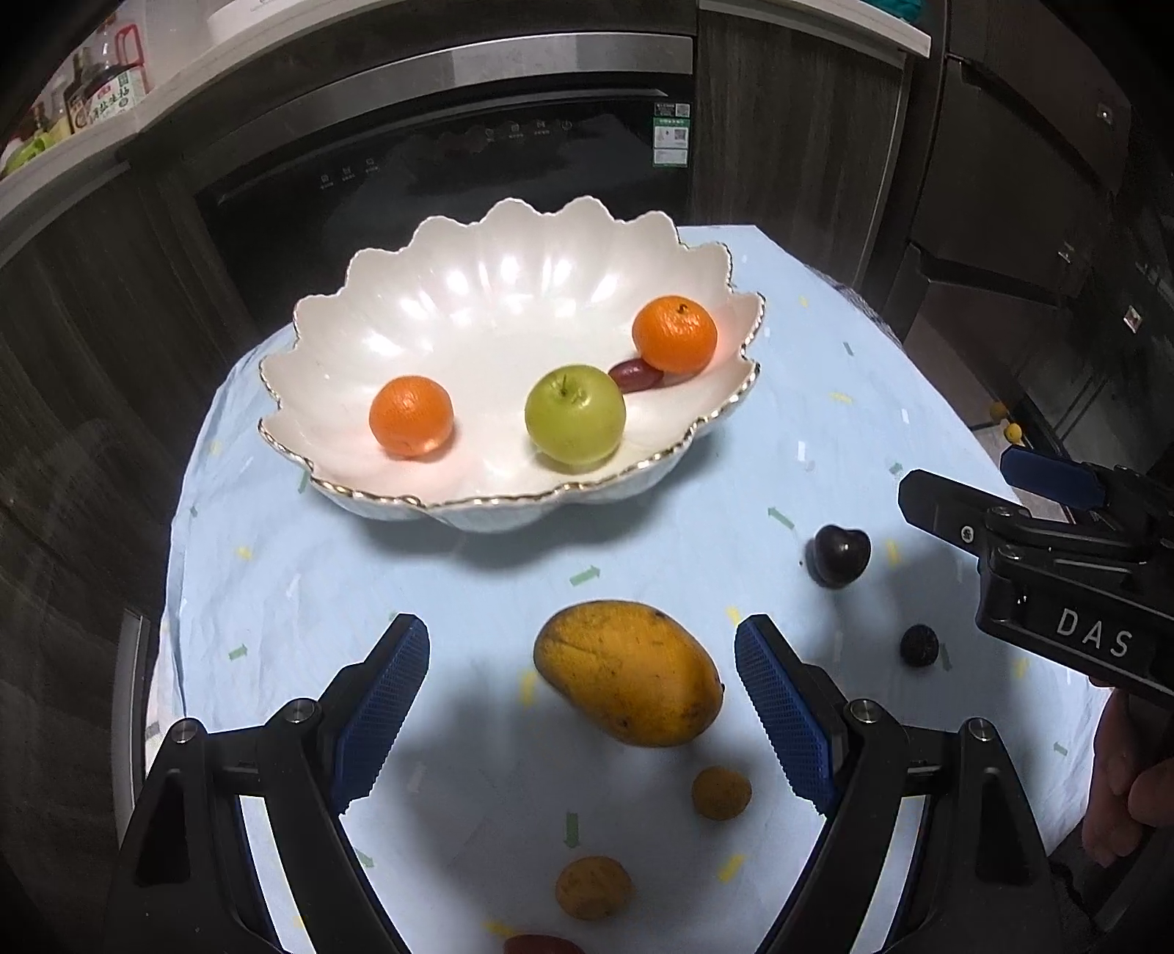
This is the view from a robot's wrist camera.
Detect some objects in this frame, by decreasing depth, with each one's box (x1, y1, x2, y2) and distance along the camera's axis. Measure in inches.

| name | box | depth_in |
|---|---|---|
| white scalloped bowl | [259, 197, 764, 532] | 12.2 |
| green apple | [525, 365, 627, 469] | 7.8 |
| dark cherry | [808, 525, 872, 589] | 7.0 |
| dark cherry | [900, 624, 939, 668] | 6.2 |
| yellow mango | [533, 600, 723, 747] | 5.8 |
| small brown longan | [691, 766, 752, 821] | 5.2 |

